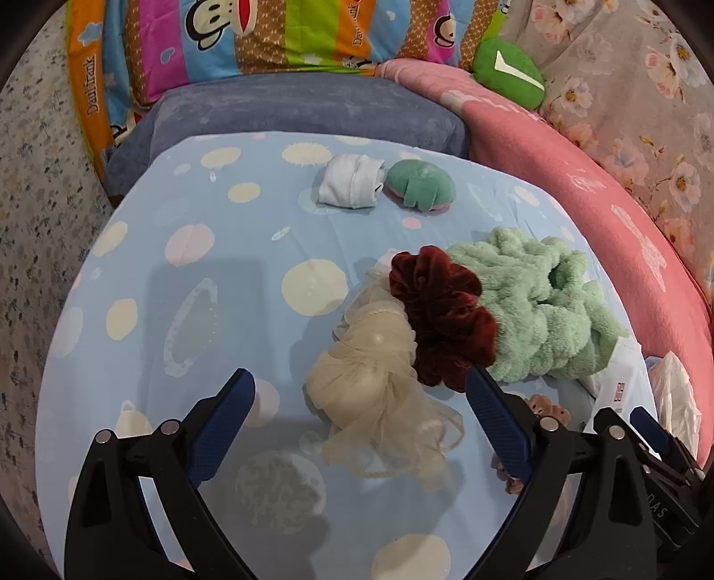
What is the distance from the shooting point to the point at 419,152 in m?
0.349

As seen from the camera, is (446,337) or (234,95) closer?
(446,337)

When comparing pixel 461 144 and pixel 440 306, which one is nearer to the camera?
pixel 440 306

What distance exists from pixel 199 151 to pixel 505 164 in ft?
1.973

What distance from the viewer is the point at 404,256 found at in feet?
0.512

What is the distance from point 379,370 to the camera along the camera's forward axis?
116 millimetres

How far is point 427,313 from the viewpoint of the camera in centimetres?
14.4

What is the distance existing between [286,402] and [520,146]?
0.637m

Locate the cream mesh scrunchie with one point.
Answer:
[374,379]

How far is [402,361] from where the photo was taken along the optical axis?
0.121 metres

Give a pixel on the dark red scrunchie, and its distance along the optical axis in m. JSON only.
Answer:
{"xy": [439, 312], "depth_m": 0.138}

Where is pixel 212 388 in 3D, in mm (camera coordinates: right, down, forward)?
(-86, 58, 139)

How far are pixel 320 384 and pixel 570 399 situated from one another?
8.42 inches

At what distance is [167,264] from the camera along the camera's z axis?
0.588 feet

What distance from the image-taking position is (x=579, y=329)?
0.143 meters

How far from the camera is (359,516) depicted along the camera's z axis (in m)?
0.112

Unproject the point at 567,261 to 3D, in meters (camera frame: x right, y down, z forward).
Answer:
(0.179, -0.024, 0.183)

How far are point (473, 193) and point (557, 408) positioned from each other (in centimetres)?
26.4

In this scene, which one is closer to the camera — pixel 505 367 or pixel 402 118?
pixel 505 367
